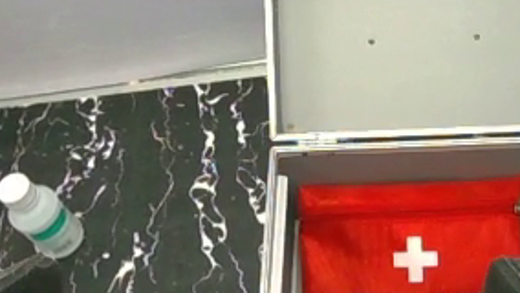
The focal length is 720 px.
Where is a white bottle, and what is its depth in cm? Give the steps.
Pixel: (39, 213)
Edges: (21, 231), (55, 198)
Span in the image = √((55 − 21)² + (231 − 198)²) = 47 px
Real span ≈ 4.1 cm
Distance = focal length × real span ÷ span in the image = 720 × 4.1 ÷ 47 = 62.8 cm
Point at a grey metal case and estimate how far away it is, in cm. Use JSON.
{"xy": [433, 48], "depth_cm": 59.3}
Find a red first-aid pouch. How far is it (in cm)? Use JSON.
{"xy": [396, 255], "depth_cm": 59.1}
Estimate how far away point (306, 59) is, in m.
0.601
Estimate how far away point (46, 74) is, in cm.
79.7
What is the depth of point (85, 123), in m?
0.767
